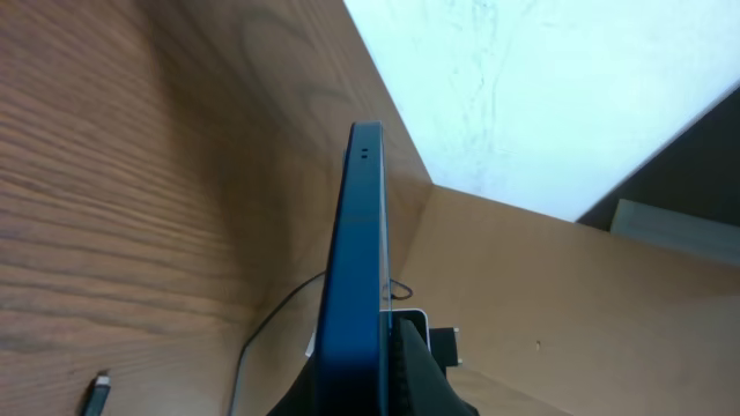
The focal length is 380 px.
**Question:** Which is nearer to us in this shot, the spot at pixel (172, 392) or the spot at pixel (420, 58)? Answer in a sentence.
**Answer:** The nearer to the camera, of the spot at pixel (172, 392) and the spot at pixel (420, 58), is the spot at pixel (172, 392).

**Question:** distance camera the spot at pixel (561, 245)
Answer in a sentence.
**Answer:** From where the picture was taken, the spot at pixel (561, 245) is about 0.875 m away.

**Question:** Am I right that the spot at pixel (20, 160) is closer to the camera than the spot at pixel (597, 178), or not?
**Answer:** yes

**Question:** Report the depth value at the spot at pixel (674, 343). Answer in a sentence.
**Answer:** From the lens, the spot at pixel (674, 343) is about 0.766 m away.

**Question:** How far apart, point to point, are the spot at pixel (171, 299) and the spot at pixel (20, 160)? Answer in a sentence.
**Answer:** Measured point to point, the spot at pixel (171, 299) and the spot at pixel (20, 160) are 0.150 m apart.

